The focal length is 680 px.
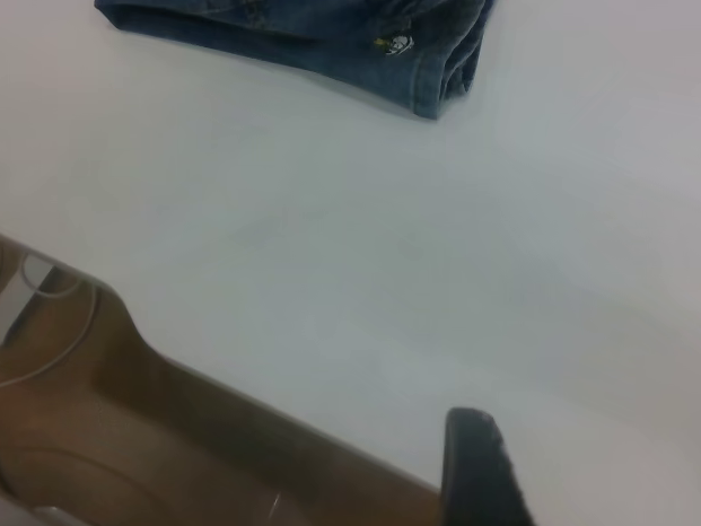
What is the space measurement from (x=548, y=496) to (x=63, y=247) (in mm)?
327

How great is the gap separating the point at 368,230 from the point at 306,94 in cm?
11.8

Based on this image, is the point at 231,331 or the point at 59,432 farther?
the point at 59,432

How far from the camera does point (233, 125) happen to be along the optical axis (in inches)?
18.83

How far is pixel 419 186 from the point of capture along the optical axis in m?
0.452

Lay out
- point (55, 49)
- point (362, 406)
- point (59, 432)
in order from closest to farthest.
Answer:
point (362, 406)
point (55, 49)
point (59, 432)

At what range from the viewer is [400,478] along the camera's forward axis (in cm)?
37.5

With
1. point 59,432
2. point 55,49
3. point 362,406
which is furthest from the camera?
point 59,432

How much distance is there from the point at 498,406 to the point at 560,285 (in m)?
0.086

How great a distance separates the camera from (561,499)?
36.4 centimetres

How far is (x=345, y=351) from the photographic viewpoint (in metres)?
0.404

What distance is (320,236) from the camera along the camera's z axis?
0.438 m

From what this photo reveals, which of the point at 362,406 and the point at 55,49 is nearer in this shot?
the point at 362,406

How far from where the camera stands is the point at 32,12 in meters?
0.531

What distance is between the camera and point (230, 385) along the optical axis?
397mm

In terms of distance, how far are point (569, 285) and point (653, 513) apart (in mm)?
132

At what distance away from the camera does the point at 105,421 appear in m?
1.200

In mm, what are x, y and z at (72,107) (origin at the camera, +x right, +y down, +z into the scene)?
(-197, -110, 491)

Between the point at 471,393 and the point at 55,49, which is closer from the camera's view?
the point at 471,393

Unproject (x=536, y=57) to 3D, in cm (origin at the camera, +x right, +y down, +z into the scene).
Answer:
(13.2, -14.6, 49.4)

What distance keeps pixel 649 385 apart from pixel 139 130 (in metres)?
0.364

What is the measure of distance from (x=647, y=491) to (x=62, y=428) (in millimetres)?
1077

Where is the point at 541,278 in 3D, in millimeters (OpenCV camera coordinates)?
(116, 9, 420)
